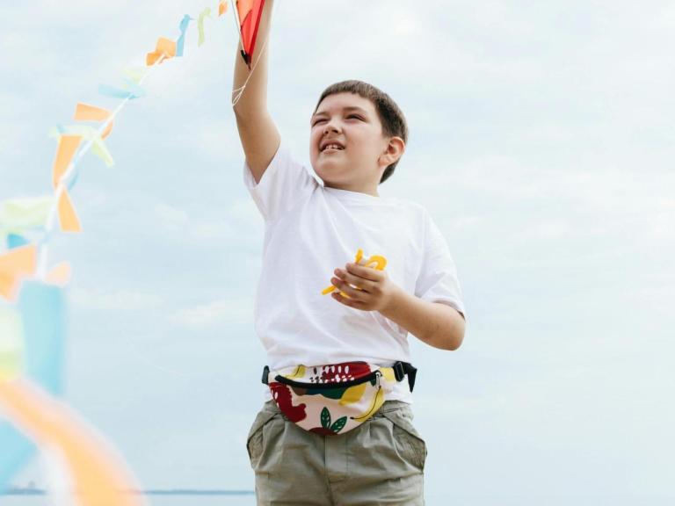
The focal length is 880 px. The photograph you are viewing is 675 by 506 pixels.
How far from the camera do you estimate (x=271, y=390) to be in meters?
1.53

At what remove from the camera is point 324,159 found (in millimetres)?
1675

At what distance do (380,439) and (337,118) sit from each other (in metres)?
0.62

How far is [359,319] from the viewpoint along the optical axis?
153cm

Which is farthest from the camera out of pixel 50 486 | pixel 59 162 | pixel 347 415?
pixel 347 415

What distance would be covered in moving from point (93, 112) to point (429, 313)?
64cm

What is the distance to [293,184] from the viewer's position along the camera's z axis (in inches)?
64.2

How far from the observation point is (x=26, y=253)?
94 cm

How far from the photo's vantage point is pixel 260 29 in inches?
57.1

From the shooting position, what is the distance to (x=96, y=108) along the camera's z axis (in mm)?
1323

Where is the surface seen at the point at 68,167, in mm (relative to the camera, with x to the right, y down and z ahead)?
(-343, -109, 1121)

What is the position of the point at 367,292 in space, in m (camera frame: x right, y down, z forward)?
(0.05, 0.06, 1.34)

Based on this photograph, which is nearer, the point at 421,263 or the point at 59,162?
the point at 59,162

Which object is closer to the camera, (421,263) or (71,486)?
(71,486)

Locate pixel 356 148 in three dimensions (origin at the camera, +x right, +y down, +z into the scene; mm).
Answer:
(36, -202, 1697)

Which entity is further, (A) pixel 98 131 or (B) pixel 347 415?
(B) pixel 347 415

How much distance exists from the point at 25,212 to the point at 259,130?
610 mm

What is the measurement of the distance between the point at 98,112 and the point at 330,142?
1.67 feet

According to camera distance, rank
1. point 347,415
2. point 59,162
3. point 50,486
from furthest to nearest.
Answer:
point 347,415, point 59,162, point 50,486

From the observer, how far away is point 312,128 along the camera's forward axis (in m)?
1.72

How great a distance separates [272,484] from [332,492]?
0.11 metres

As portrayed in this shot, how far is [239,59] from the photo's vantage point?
1.48 meters

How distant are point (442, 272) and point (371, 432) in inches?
13.5
